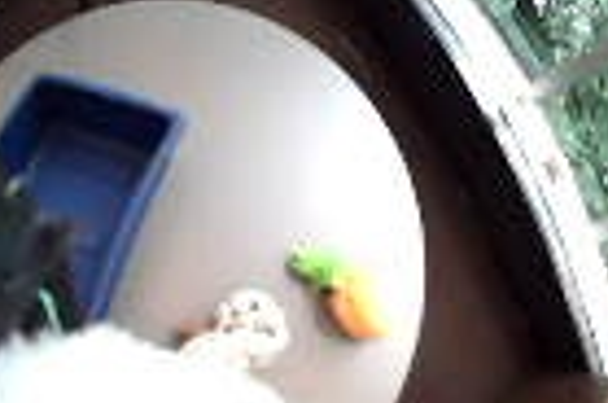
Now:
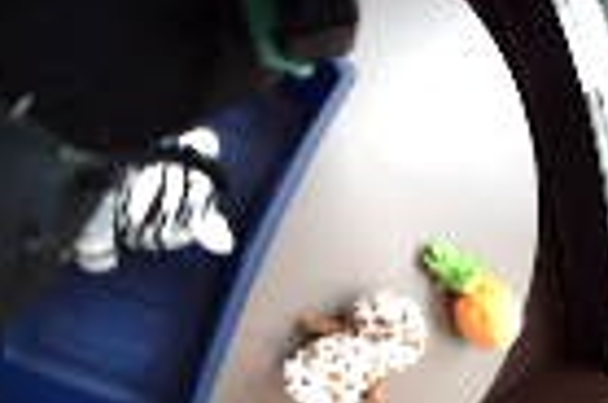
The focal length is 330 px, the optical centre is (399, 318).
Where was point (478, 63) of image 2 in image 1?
[328, 93]
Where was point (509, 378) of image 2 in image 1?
[479, 400]
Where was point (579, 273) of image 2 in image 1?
[528, 281]
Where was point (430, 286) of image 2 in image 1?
[305, 289]
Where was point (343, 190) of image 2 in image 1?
[205, 216]
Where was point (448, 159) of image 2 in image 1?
[304, 177]
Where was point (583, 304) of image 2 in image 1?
[541, 311]
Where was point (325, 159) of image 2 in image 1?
[188, 195]
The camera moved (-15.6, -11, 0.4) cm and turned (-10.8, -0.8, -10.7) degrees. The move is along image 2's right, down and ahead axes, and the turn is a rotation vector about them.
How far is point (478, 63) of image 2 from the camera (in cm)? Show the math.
In image 1: (328, 93)
Lens distortion: too large to triangulate
Depth by eye: about 41.7 cm
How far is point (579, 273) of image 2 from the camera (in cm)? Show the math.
In image 1: (528, 281)
Lens distortion: too large to triangulate
Depth by eye: about 131.3 cm
